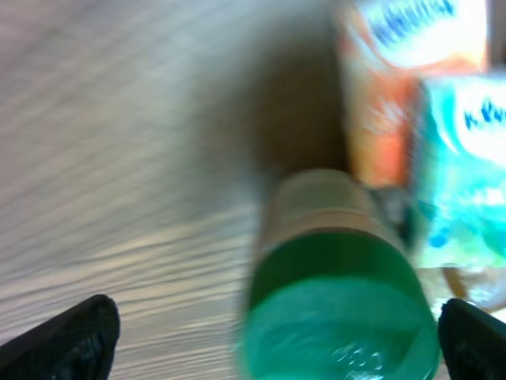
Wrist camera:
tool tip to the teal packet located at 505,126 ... 0.092 m.
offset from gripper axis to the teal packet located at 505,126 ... Right: 0.073 m and up: 0.044 m.
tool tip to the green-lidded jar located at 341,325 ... 0.019 m.
